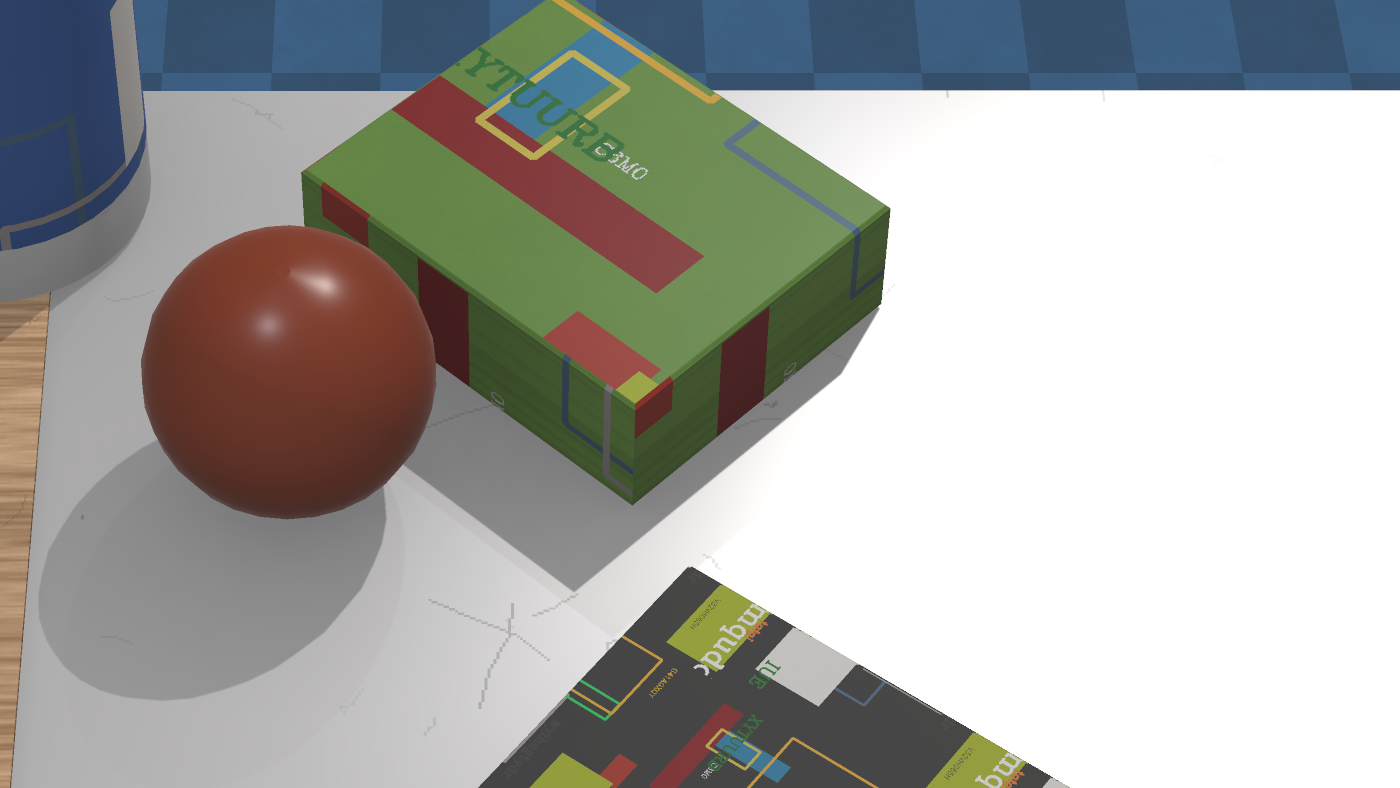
Q: What's the depth to the ball at pixel 288,372? A rough figure will do.
A: 746 mm
Q: I'd like to know the distance between the box at pixel 604,241 and point 82,111. A rough figure will do.
A: 106 mm
Q: Point 859,0: less than 4000 mm from camera? (yes/no)
A: yes
Q: What's the length of the vector from the ball at pixel 288,372 to point 619,477? A rough figure will do.
A: 77 mm
